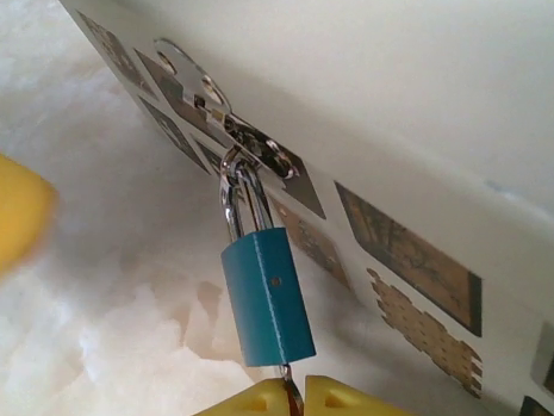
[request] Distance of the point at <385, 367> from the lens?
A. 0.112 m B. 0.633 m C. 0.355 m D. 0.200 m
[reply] A. 0.112 m
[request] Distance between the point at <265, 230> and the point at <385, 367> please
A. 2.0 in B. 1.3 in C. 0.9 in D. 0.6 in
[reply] A. 2.0 in
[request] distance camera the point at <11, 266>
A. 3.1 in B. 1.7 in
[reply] A. 3.1 in
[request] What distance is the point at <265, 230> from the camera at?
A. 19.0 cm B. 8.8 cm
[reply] B. 8.8 cm
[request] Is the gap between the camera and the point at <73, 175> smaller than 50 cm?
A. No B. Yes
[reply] B. Yes
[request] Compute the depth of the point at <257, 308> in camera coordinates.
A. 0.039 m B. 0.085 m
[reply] B. 0.085 m
